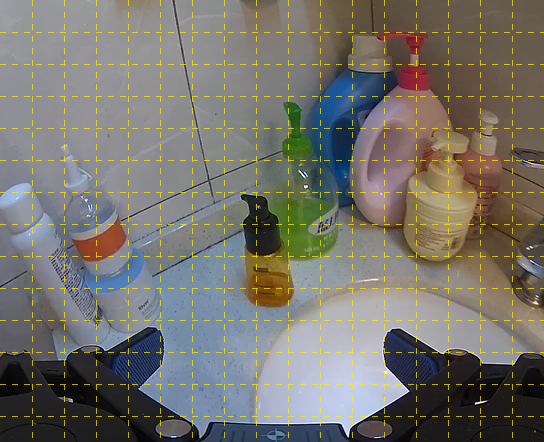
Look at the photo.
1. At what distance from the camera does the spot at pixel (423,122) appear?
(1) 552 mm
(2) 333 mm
2
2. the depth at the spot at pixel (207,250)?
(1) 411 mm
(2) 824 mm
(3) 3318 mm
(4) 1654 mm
1
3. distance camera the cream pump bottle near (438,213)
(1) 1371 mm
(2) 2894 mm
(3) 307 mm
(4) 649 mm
3
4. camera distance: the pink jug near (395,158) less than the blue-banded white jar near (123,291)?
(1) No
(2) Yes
1
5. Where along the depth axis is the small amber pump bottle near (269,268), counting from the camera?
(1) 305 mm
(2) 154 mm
1
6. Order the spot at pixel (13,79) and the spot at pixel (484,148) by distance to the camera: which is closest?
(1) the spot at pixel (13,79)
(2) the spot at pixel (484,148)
1
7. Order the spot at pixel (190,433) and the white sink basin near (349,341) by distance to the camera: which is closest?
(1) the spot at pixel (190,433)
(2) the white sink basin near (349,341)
1
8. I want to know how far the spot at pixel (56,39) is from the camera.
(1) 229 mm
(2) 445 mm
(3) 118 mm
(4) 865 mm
1
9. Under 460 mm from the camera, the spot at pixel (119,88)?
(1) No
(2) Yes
2
